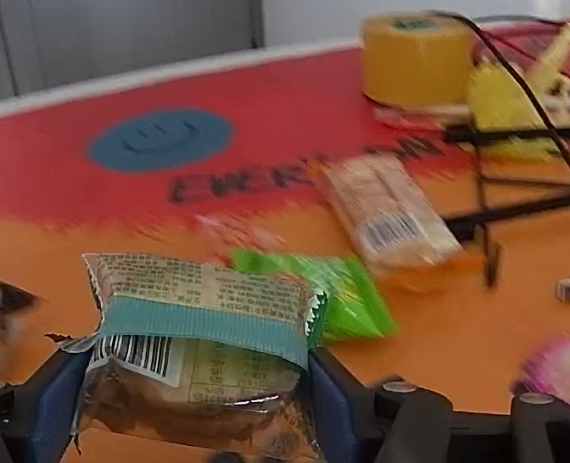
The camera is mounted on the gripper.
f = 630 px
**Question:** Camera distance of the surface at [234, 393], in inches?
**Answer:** 4.9 inches

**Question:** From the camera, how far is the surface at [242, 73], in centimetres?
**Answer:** 49.9 centimetres

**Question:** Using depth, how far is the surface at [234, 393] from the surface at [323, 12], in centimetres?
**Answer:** 150.8 centimetres

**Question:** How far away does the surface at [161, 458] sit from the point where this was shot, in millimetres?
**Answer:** 204 millimetres

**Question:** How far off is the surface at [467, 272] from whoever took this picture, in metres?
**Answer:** 0.278 metres

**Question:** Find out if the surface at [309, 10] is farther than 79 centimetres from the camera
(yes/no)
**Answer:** Yes

